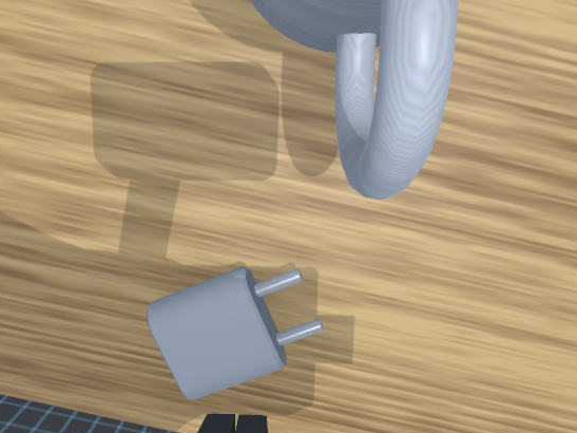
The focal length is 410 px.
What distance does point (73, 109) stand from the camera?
129 mm

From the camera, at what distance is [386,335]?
0.15 meters

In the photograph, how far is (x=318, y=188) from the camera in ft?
0.45

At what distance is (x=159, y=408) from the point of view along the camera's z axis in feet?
0.50

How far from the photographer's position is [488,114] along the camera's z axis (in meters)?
0.13

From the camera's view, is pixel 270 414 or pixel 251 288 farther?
pixel 270 414

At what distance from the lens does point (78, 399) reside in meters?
0.15

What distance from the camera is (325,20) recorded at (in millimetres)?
93

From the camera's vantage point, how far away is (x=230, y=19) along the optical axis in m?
0.12

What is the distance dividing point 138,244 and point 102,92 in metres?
0.05

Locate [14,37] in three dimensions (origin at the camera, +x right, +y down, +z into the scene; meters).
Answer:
(-0.086, -0.056, 0.125)

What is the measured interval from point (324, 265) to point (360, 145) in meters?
0.06

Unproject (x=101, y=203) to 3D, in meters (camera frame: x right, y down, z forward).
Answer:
(-0.064, -0.004, 0.136)

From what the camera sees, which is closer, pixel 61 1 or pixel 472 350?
pixel 61 1

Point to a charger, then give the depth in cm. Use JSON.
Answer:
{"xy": [223, 332], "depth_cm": 12.9}

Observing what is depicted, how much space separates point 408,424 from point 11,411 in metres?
0.63

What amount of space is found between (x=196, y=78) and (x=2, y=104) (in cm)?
6.4
